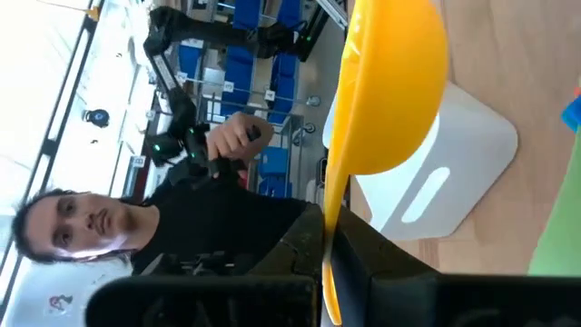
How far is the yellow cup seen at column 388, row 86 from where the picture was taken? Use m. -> 0.08 meters, roughly.
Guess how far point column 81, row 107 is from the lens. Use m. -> Roughly 2.97 meters from the viewpoint.
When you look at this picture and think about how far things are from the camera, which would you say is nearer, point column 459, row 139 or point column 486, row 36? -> point column 459, row 139
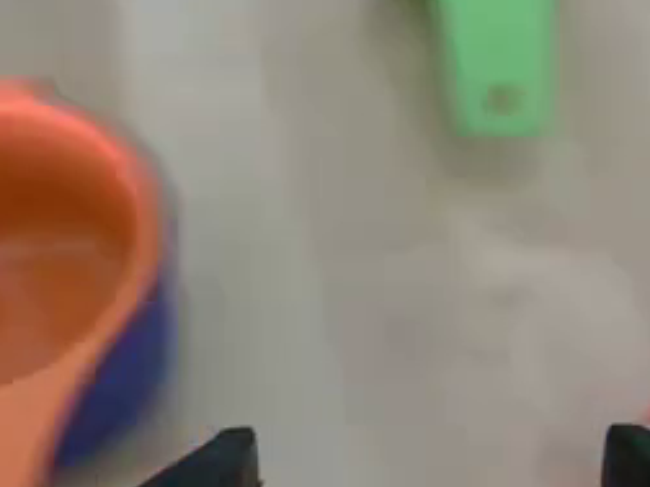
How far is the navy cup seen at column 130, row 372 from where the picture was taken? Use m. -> 0.20 meters, roughly.
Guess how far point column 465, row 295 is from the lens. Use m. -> Roughly 0.25 meters from the viewpoint.
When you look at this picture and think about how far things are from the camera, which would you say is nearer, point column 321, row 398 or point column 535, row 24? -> point column 321, row 398
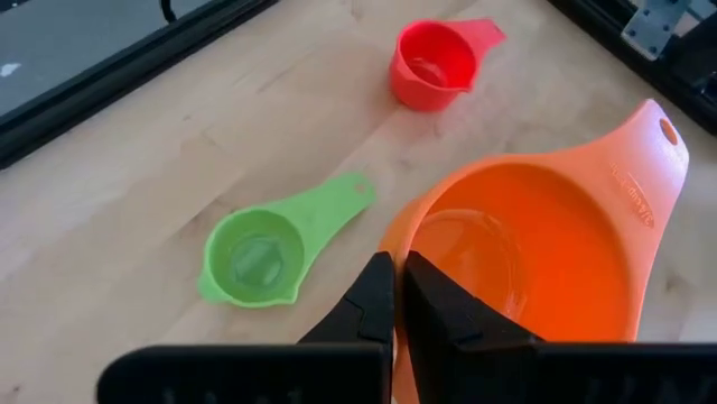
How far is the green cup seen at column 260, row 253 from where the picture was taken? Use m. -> 0.25 meters, roughly.
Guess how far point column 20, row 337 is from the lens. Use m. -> Roughly 0.21 meters from the viewpoint.
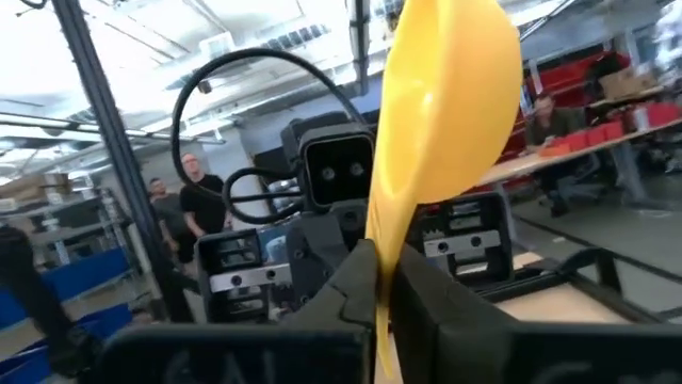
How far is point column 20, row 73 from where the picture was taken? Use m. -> 3.22 meters, roughly.
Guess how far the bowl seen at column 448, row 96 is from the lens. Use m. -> Roughly 0.07 meters from the viewpoint.
